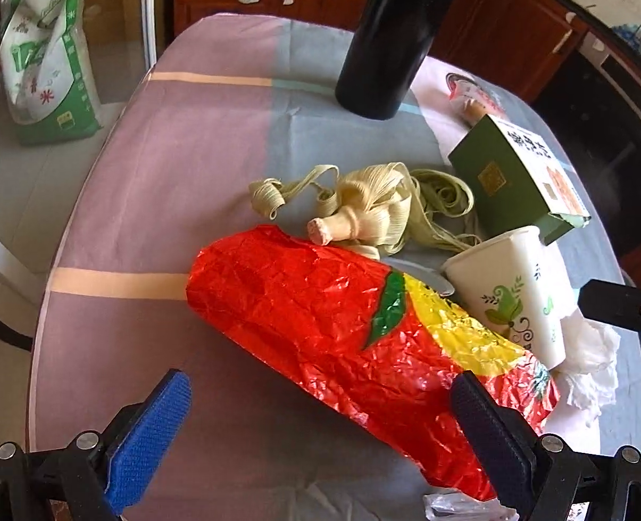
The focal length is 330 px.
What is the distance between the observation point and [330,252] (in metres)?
0.141

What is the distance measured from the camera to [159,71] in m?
0.251

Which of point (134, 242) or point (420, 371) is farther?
point (134, 242)

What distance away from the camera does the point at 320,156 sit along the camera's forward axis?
0.236m

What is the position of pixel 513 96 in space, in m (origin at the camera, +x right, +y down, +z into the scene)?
(0.321, -0.283, 0.432)

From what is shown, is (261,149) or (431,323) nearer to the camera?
(431,323)

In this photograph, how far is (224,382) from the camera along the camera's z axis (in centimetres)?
14.9

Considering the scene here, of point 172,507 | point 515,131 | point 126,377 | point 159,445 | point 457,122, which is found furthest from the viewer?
point 457,122

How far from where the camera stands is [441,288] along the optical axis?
17.2 cm

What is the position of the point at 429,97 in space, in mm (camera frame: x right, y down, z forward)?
(126, -192, 333)

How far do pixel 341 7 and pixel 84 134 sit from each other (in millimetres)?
1020

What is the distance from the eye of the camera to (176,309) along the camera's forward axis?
0.160 m

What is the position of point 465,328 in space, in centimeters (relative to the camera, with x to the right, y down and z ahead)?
(6.2, 2.8, 12.9)

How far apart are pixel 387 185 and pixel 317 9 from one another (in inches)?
49.29

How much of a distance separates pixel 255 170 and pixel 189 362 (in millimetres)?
132

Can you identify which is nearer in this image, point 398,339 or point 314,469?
point 398,339

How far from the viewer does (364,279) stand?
0.131m

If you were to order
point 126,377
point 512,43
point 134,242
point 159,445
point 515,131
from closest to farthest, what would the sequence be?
point 159,445 < point 126,377 < point 134,242 < point 515,131 < point 512,43

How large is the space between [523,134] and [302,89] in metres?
0.200

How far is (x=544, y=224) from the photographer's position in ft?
0.633

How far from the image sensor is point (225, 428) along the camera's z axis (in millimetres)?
138

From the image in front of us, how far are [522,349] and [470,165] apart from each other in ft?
0.550
